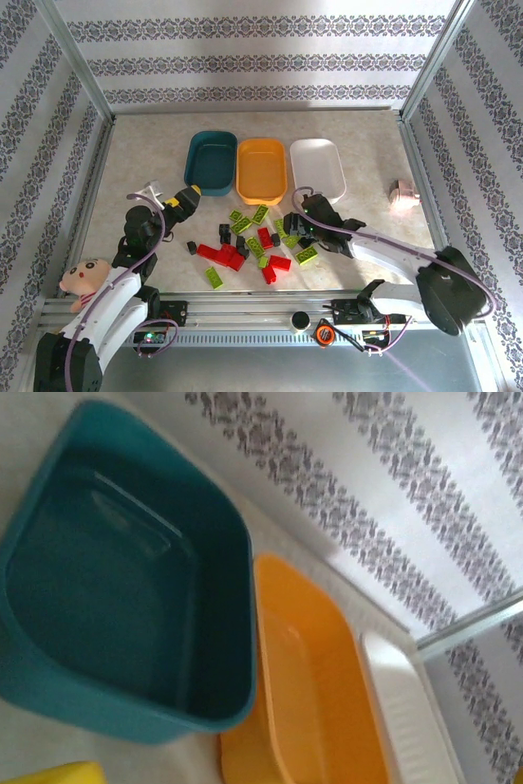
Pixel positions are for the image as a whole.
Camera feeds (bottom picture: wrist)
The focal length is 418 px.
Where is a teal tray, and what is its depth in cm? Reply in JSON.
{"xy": [79, 695], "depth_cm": 19.6}
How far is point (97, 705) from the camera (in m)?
0.208
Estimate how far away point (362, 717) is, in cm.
42.0
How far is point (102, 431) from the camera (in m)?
0.312
